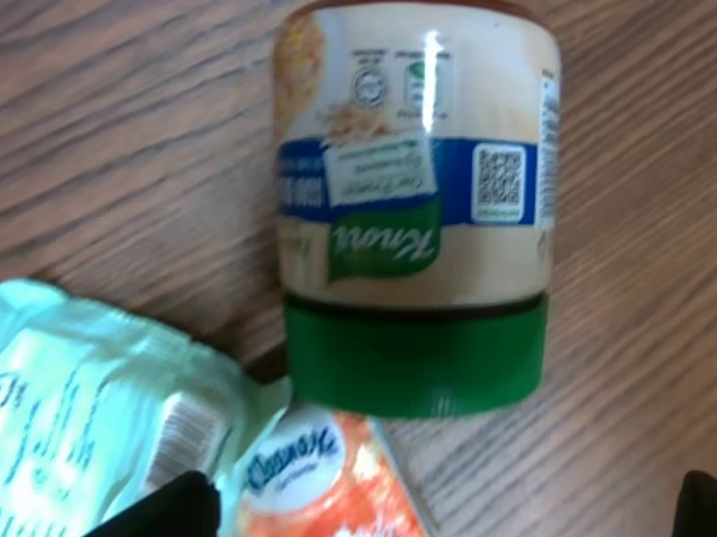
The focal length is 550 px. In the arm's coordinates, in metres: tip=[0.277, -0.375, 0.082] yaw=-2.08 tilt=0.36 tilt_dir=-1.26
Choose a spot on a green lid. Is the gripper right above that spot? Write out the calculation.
Green lid: pixel (393, 366)
Going straight down, the gripper lands at: (367, 360)
Gap right in the image ≈ -0.004 m
Gap up in the image ≈ 0.019 m
Image right, in the arm's axes = (cos(yaw), sin(yaw)) = (cos(-2.08), sin(-2.08)) = (-0.487, -0.873)
Image up, in the arm's axes = (-sin(yaw), cos(yaw)) = (0.873, -0.487)
Move = gap right * image right + gap up * image up = -0.004 * (-0.487, -0.873) + 0.019 * (0.873, -0.487) = (0.019, -0.006) m
New position = tip + move = (0.277, -0.375) + (0.019, -0.006) = (0.296, -0.381) m
Length of the move = sqrt(0.019^2 + (-0.006)^2) = 0.01992 m
Lined up (within 0.02 m)? 0.01992 < 0.02, so yes
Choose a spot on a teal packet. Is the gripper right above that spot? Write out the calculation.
Teal packet: pixel (106, 406)
Going straight down, the gripper lands at: (367, 360)
Gap right in the image ≈ -0.071 m
Gap up in the image ≈ -0.002 m
Image right, in the arm's axes = (cos(yaw), sin(yaw)) = (cos(-2.08), sin(-2.08)) = (-0.487, -0.873)
Image up, in the arm's axes = (-sin(yaw), cos(yaw)) = (0.873, -0.487)
Move = gap right * image right + gap up * image up = -0.071 * (-0.487, -0.873) + (-0.002) * (0.873, -0.487) = (0.033, 0.063) m
New position = tip + move = (0.277, -0.375) + (0.033, 0.063) = (0.310, -0.312) m
Length of the move = sqrt(0.033^2 + 0.063^2) = 0.071 m
Lined up (within 0.02 m)? 0.071 >= 0.02, so no
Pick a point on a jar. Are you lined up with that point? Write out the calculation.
Jar: pixel (420, 82)
Going straight down, the gripper lands at: (367, 360)
Gap right in the image ≈ 0.002 m
Gap up in the image ≈ 0.073 m
Image right, in the arm's axes = (cos(yaw), sin(yaw)) = (cos(-2.08), sin(-2.08)) = (-0.487, -0.873)
Image up, in the arm's axes = (-sin(yaw), cos(yaw)) = (0.873, -0.487)
Move = gap right * image right + gap up * image up = 0.002 * (-0.487, -0.873) + 0.073 * (0.873, -0.487) = (0.063, -0.037) m
New position = tip + move = (0.277, -0.375) + (0.063, -0.037) = (0.340, -0.412) m
Length of the move = sqrt(0.063^2 + (-0.037)^2) = 0.073 m
Lined up (within 0.02 m)? 0.073 >= 0.02, so no
